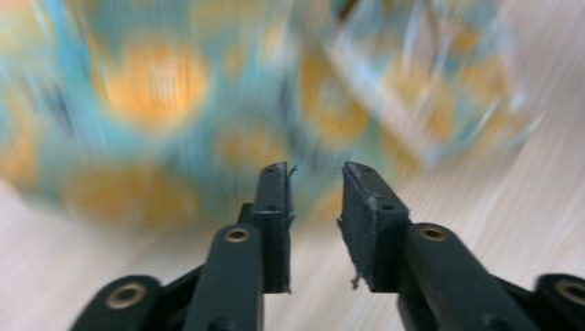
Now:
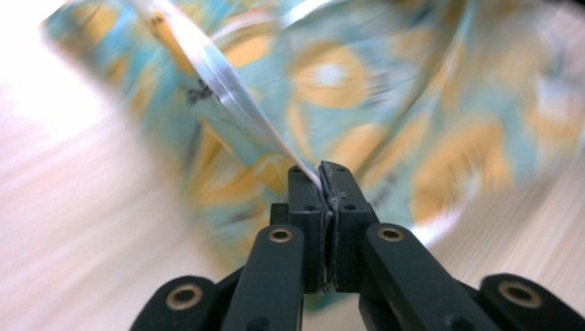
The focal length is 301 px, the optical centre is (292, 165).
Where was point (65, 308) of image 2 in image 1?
out of view
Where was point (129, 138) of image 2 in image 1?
[5, 199]
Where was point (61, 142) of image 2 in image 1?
out of view
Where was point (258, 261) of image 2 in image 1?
on the gripper
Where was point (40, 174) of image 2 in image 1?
out of view
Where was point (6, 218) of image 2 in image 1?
out of view
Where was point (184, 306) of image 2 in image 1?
on the gripper
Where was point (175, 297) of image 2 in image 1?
on the gripper
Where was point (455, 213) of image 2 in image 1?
hidden
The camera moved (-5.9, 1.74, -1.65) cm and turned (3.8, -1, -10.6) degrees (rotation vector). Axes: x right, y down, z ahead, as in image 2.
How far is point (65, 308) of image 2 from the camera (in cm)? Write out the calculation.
In image 1: out of view, so can't triangulate
Estimated depth: about 13.5 cm
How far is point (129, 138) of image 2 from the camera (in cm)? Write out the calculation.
In image 1: (5, 199)
Lens distortion: small
Corrected for the turn = (5, 199) rotated by (-3.8, 1, 10.6) degrees = (11, 166)
Disparity in x = 11 - 129 = -118 px
Pixels from centre = 11 - 292 = -281 px
Depth = (focal length * move right - pixels from centre * move ahead) / disparity = (301 * (-5.9) - (-281) * (-1.65)) / (-118) = (-1775.9 - 463.65) / (-118) = -2239.55 / (-118) = 19.0 cm
